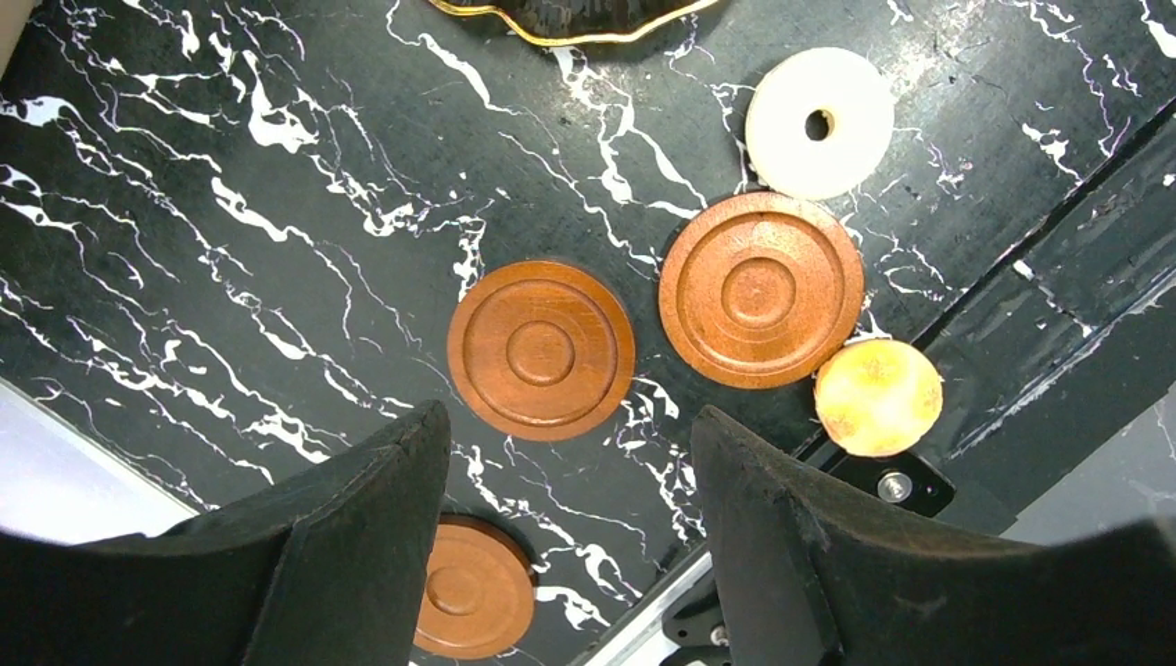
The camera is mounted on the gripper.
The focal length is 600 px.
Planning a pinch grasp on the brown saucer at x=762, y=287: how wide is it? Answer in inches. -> 4.3
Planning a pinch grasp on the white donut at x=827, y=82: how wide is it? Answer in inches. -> 2.7
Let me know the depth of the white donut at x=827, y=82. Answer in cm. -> 28.0
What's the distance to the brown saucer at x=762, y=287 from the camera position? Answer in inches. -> 13.1
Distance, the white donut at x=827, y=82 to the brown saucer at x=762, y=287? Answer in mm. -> 107
